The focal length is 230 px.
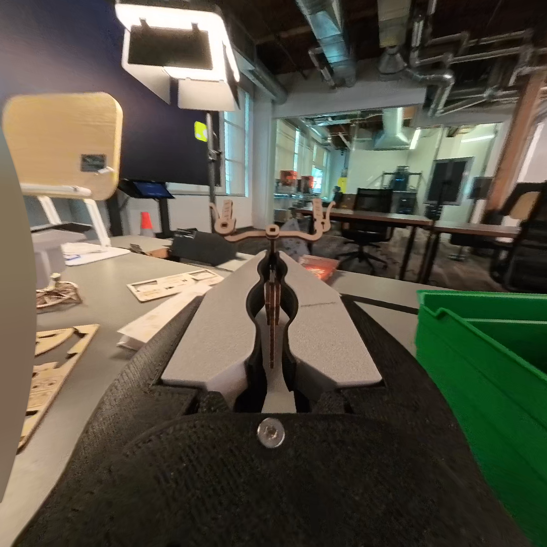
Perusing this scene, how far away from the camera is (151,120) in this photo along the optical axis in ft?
5.34

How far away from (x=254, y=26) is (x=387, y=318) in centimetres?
490.9

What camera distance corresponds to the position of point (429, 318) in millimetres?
194

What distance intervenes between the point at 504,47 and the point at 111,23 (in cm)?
499.6

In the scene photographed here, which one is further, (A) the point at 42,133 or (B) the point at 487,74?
(B) the point at 487,74

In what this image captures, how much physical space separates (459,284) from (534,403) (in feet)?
10.34

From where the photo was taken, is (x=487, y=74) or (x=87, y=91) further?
(x=487, y=74)

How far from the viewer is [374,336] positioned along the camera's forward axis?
7.8cm

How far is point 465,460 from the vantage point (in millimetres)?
49

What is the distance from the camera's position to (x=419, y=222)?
75.76 inches

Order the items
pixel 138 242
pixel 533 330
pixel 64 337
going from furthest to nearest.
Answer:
pixel 138 242, pixel 64 337, pixel 533 330

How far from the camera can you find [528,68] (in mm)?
3052

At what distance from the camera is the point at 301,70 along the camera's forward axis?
4.25 metres

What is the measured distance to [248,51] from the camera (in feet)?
10.75

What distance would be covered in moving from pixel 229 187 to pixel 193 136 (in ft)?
9.83

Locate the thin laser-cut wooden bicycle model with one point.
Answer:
[271,308]

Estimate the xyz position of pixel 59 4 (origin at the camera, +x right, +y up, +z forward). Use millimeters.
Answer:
(-1062, 1333, 1137)

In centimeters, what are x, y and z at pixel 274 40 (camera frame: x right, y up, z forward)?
(2.0, 366.6, 360.4)
